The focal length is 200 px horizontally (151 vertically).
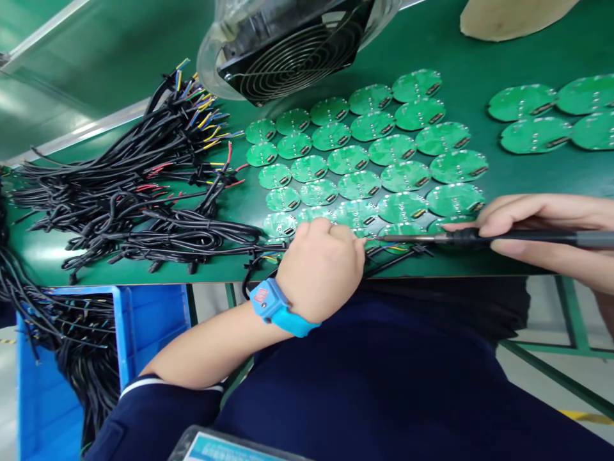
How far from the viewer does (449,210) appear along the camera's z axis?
9.22 inches

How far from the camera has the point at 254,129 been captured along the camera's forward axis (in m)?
0.271

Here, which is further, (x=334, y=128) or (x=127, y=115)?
(x=127, y=115)

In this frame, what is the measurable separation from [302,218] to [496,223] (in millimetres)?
157

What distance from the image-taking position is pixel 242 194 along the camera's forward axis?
27.1cm

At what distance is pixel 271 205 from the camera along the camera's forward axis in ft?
0.853

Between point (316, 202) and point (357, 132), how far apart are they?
0.115 meters

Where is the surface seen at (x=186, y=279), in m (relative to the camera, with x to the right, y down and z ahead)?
(-0.183, 0.100, 0.278)

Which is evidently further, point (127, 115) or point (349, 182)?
point (127, 115)

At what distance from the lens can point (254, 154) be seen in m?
0.270

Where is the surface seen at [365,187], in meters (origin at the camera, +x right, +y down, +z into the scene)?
(0.062, -0.064, 0.246)

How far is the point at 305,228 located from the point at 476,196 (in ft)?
0.549

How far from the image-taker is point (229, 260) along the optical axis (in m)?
0.269

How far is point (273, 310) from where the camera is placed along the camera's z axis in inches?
5.88

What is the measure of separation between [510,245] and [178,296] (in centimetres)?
55.9

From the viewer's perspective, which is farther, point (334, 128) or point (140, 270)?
point (140, 270)

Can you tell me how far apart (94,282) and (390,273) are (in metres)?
0.503

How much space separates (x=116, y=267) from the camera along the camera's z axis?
29.8 cm

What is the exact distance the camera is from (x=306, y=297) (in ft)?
0.516

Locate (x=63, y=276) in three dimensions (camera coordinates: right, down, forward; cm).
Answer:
(-45.1, 11.5, 29.0)

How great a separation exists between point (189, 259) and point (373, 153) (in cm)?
26.9
